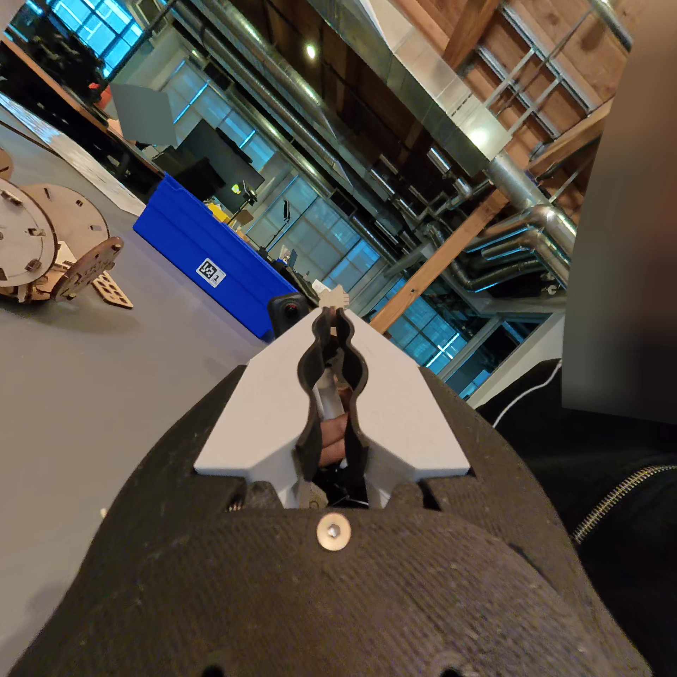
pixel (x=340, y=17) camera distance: 2.29 m
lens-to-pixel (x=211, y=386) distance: 0.25 m
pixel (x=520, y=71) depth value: 2.45 m
